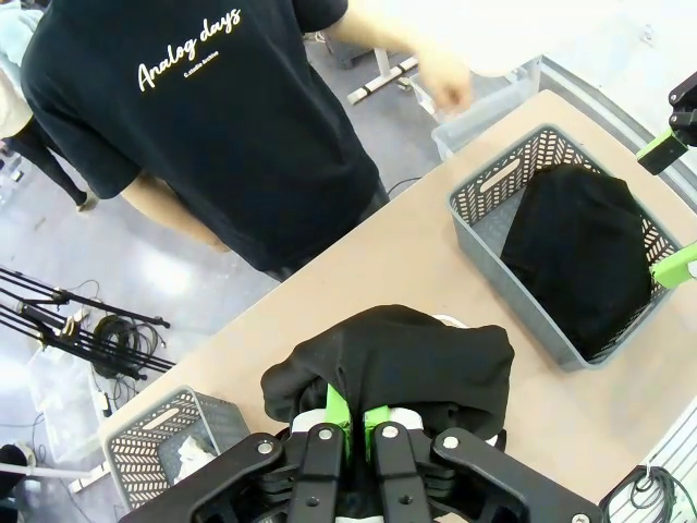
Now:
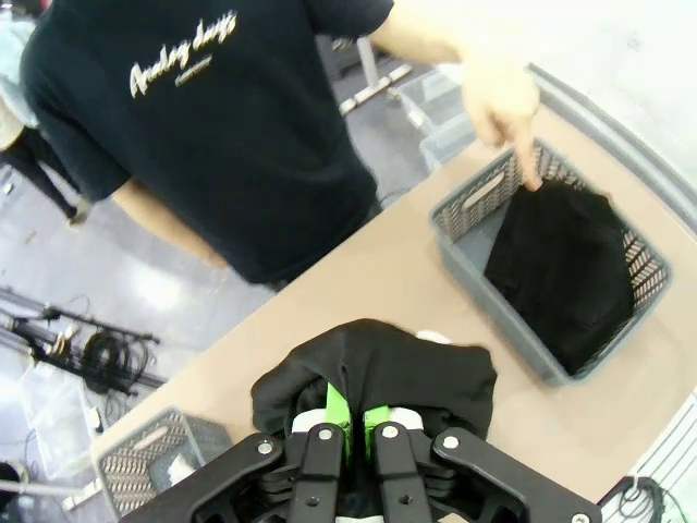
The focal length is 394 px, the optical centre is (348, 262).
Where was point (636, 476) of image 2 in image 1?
[649, 466]
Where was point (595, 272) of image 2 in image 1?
[612, 257]
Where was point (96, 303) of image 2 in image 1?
[105, 287]
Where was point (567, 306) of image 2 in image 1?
[584, 290]
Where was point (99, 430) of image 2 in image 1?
[107, 413]
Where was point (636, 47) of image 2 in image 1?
[650, 40]
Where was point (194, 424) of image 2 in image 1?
[206, 403]
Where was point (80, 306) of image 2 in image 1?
[89, 291]
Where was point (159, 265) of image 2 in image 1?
[169, 250]
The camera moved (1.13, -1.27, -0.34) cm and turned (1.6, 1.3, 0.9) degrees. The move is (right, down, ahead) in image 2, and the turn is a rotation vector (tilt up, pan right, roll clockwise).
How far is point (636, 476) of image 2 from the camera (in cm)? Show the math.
Match in image 1: (649, 466)
Lens distortion: too large to triangulate
Depth by eye ≈ 48.2 cm
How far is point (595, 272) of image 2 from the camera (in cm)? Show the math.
Match in image 1: (612, 257)
Lens distortion: too large to triangulate
Depth by eye ≈ 42.9 cm
